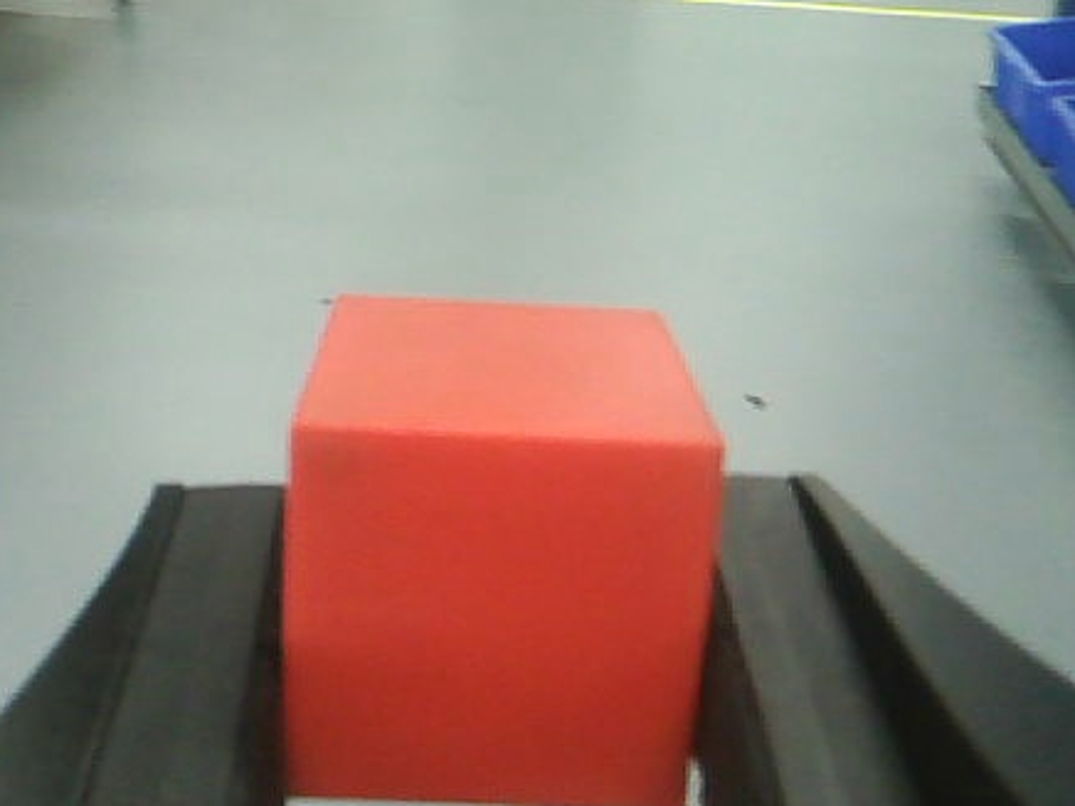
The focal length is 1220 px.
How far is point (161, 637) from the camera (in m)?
0.09
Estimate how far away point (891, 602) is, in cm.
9.2
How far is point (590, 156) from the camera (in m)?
2.63
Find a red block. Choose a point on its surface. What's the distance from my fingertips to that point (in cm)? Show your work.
Where the fingertips would meet: pixel (482, 535), depth: about 12.0 cm
Red block: pixel (504, 484), depth: about 10.4 cm
Ahead = object depth - fingertip depth = 10.4 - 12.0 = -1.6 cm
Right of the fingertips: about 0.2 cm
Down from the fingertips: about -0.8 cm
Total distance = sqrt(ahead^2 + right^2 + down^2) = sqrt((-1.6)^2 + 0.2^2 + (-0.8)^2) = 1.8 cm
